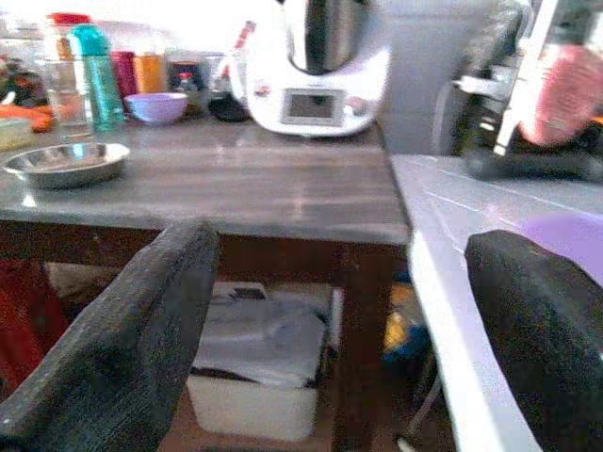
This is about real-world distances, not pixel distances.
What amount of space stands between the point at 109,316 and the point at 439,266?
30.3 centimetres

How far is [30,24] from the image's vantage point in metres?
0.970

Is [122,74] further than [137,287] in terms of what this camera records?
Yes

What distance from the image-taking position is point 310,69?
75.3 centimetres

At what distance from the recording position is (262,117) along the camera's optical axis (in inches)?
29.72

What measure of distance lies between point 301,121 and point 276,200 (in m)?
0.324

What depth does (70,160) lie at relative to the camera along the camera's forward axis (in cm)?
55.7

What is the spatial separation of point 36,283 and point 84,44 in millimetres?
512

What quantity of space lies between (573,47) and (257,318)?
799 millimetres

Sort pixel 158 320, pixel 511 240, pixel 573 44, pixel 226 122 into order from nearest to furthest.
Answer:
1. pixel 158 320
2. pixel 511 240
3. pixel 573 44
4. pixel 226 122

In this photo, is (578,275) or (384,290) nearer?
(578,275)

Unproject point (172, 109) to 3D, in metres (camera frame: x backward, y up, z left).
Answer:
(-0.879, 0.258, 0.296)

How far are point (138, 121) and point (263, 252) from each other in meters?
0.663

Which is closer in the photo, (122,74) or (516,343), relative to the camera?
(516,343)

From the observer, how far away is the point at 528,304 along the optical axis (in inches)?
2.88

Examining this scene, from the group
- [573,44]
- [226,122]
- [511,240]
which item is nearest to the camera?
[511,240]

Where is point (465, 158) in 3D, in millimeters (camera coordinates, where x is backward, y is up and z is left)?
(-571, 95, -247)

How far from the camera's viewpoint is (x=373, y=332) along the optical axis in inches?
18.66

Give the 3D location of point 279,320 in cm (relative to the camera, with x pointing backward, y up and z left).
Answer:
(-93.2, -24.1, 5.3)

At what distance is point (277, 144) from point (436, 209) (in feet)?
1.217

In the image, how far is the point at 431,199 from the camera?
1.560ft

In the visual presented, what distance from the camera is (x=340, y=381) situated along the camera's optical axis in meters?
0.525

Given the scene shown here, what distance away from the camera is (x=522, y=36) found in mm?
638
